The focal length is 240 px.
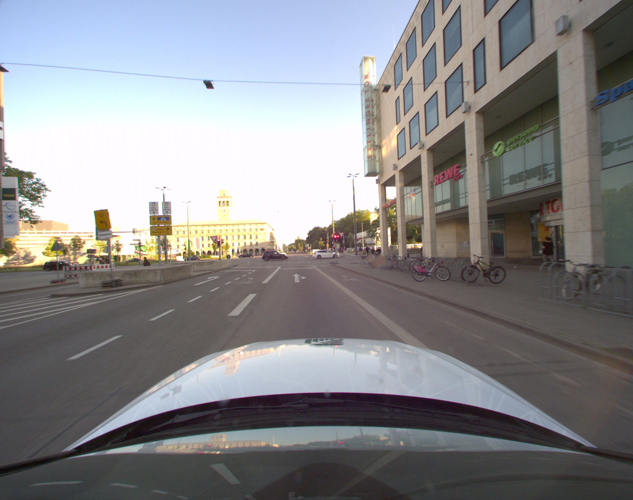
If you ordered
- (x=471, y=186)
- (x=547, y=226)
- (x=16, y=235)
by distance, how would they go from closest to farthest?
(x=471, y=186) < (x=547, y=226) < (x=16, y=235)

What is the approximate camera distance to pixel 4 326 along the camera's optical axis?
5363 mm

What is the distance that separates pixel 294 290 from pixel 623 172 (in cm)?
1477

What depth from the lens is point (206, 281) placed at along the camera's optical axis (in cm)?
1273

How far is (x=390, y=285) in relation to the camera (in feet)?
33.5

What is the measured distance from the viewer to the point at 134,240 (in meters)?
25.8

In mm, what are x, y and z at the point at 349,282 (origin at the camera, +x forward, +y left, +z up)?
(11096, -1326, -1582)

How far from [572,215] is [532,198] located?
725cm

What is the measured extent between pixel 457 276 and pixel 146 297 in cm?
1227

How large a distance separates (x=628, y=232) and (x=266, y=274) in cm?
1827

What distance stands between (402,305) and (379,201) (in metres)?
24.8

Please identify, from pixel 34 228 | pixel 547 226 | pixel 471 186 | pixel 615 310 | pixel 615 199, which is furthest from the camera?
pixel 34 228

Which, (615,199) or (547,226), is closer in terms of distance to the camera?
(615,199)

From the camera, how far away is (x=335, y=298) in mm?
7610

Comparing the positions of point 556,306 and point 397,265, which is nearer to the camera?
point 556,306

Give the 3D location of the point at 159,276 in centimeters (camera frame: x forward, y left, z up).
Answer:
(1200, 820, -138)

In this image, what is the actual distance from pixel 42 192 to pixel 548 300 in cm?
4907

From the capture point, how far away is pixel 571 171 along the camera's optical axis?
360 inches

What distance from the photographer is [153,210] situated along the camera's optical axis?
1710 centimetres

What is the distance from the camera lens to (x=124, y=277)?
38.7 ft

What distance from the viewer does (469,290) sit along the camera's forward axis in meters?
7.97

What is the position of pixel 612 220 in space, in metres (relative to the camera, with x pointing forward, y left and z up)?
(10.54, -12.97, 1.24)

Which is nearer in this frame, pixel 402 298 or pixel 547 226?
pixel 402 298
